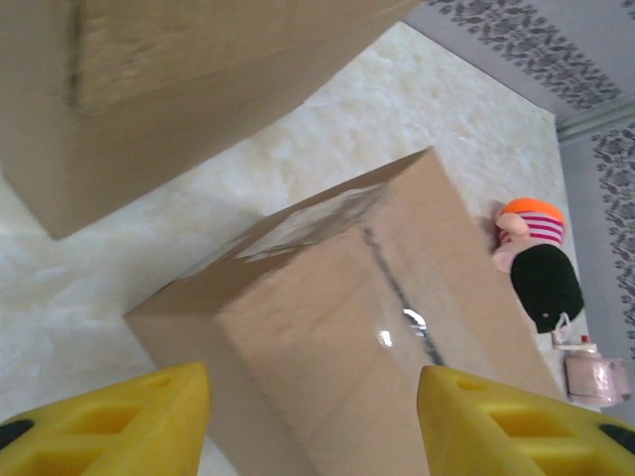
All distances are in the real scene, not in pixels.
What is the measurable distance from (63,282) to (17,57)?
0.165m

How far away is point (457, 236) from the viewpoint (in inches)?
7.37

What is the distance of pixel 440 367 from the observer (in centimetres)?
8.7

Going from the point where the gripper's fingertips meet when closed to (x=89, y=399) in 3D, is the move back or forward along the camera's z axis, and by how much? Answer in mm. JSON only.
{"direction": "back", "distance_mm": 22}

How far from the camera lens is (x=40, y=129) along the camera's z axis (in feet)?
0.408

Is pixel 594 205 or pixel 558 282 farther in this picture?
pixel 594 205

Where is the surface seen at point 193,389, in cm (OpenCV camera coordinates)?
(-2.5, 3.1, 8.2)

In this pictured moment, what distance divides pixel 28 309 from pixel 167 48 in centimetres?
19.2

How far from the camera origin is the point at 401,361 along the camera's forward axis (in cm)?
15.1

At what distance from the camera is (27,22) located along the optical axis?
0.086 meters

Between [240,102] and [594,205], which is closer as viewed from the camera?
[240,102]

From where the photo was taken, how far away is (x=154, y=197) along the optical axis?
27.1 centimetres

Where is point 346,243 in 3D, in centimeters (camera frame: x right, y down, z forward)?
(1.3, 0.1, 14.6)

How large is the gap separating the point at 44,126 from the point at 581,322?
2.521 ft

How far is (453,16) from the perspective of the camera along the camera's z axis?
48.7 cm

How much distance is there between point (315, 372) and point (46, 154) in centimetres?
12.1

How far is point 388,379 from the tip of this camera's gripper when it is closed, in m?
0.061

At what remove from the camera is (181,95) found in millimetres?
127

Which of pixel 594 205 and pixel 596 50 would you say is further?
pixel 594 205

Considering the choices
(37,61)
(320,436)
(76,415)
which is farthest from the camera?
(320,436)

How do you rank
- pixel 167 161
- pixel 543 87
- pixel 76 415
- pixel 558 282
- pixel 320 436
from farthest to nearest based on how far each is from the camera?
1. pixel 543 87
2. pixel 558 282
3. pixel 167 161
4. pixel 320 436
5. pixel 76 415

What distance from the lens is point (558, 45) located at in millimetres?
546

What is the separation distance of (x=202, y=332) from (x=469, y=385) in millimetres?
90

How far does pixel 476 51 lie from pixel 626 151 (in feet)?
1.200

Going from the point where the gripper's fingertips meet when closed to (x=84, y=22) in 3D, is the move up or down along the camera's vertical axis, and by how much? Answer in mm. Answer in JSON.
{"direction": "up", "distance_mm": 78}

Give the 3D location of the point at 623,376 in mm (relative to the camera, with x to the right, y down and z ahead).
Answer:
(452, 195, 558)

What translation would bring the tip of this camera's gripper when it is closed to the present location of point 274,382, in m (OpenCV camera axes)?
(-0.012, 0.010, 0.028)
